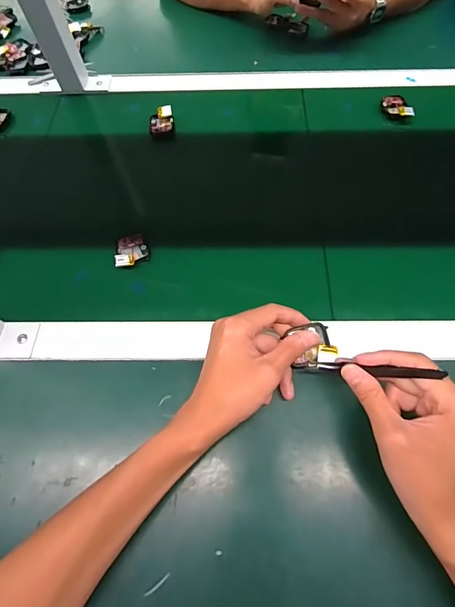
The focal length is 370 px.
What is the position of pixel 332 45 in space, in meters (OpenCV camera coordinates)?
(0.196, -0.482, 0.599)

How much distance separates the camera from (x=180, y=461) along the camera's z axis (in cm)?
32.7

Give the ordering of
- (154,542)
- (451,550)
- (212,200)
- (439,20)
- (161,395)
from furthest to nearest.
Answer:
(212,200), (439,20), (161,395), (154,542), (451,550)

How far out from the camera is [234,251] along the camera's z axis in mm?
447

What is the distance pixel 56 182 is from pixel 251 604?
2.099ft

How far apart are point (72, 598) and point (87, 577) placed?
15 mm

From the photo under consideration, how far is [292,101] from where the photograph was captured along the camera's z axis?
0.548m

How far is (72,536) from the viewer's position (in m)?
0.306

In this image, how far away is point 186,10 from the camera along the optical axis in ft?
2.114

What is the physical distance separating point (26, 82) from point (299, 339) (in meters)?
0.621

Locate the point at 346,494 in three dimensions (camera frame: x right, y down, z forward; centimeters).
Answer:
(10.7, 16.3, 36.1)

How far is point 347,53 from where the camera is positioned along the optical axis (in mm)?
597

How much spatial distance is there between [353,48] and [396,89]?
0.145 meters

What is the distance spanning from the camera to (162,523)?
1.167 feet

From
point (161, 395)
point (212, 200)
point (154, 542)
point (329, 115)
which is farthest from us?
point (212, 200)

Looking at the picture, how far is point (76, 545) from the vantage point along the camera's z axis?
0.304 metres

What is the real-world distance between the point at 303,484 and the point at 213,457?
0.084 meters

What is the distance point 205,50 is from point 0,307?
54.5 centimetres

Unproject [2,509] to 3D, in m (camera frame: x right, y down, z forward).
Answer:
(-0.197, 0.173, 0.367)

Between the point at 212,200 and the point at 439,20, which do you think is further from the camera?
the point at 212,200

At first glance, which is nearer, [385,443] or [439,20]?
[385,443]

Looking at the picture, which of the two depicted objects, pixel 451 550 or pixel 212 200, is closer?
pixel 451 550

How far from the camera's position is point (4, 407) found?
0.393 metres
